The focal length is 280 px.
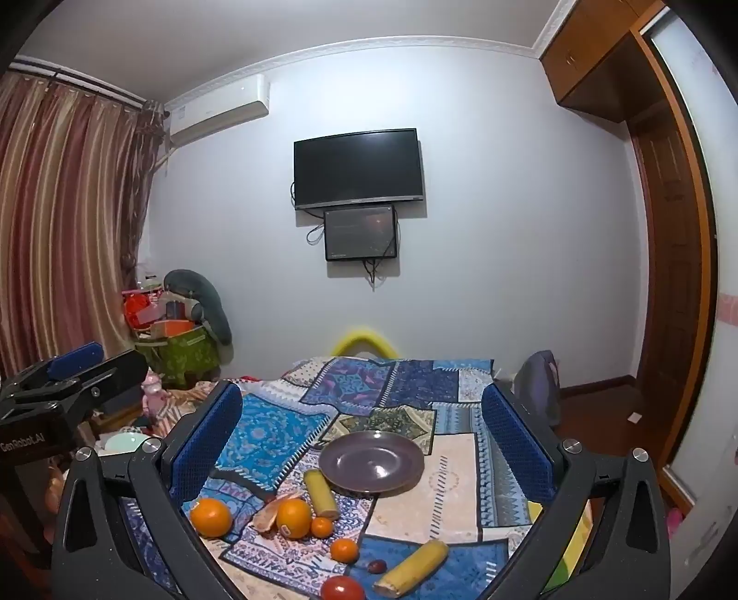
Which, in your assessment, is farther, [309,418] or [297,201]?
[297,201]

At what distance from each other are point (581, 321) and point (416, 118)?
5.345 feet

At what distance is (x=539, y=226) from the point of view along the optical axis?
1395 millimetres

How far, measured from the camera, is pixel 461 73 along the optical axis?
129.3cm

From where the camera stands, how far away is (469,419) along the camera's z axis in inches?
24.19

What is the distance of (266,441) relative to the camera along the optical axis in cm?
52.9

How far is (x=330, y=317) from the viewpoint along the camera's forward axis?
1665mm

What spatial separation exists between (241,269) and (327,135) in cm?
99.2

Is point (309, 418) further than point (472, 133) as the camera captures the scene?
No

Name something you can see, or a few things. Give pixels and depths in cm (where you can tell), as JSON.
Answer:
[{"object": "tomato", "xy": [342, 589]}, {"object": "empty purple plate", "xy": [371, 464], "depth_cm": 47.5}]

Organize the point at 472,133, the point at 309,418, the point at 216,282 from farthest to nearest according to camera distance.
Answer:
the point at 216,282 > the point at 472,133 > the point at 309,418

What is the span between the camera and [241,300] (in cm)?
172.8

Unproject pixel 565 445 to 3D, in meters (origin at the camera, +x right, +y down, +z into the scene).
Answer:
(0.064, 0.044, 0.064)

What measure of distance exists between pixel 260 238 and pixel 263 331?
58.1 centimetres

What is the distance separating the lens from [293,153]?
154.1cm

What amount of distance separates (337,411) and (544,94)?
2.200 metres

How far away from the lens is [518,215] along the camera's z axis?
1408 millimetres

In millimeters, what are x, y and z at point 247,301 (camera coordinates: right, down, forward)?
(-714, -31, 1721)
